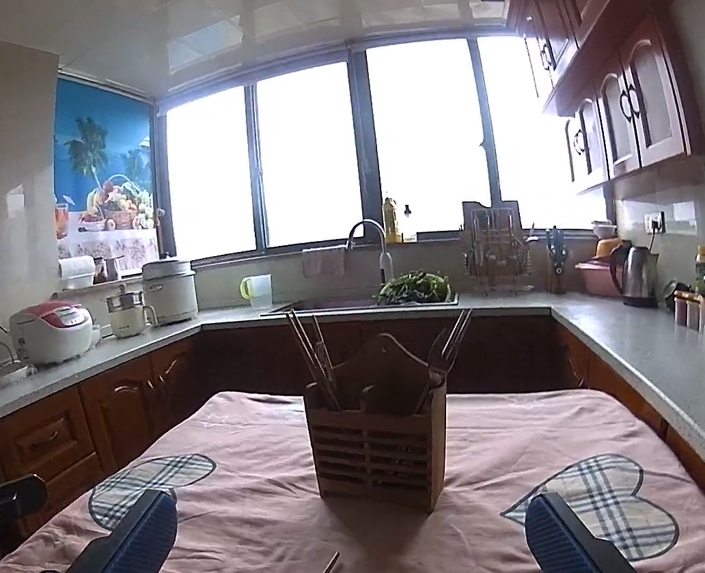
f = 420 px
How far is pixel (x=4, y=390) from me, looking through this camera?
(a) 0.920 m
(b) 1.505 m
(a)
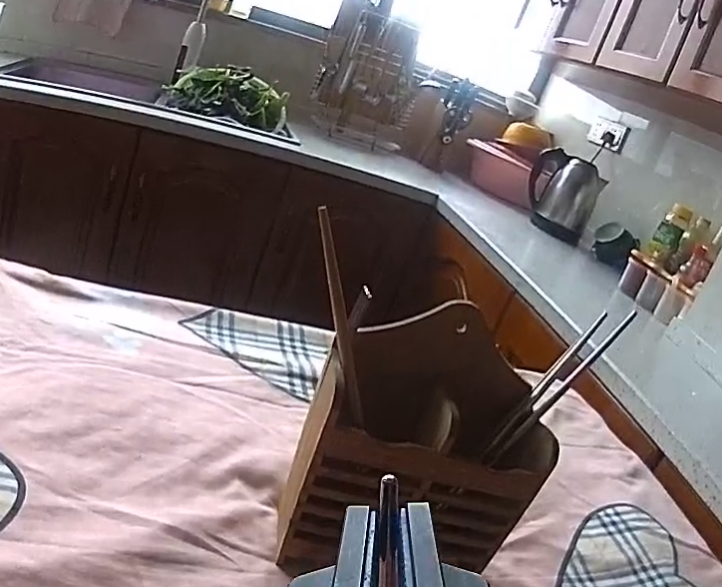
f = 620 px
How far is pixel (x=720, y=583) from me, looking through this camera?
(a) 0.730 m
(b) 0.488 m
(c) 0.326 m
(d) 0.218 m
(b)
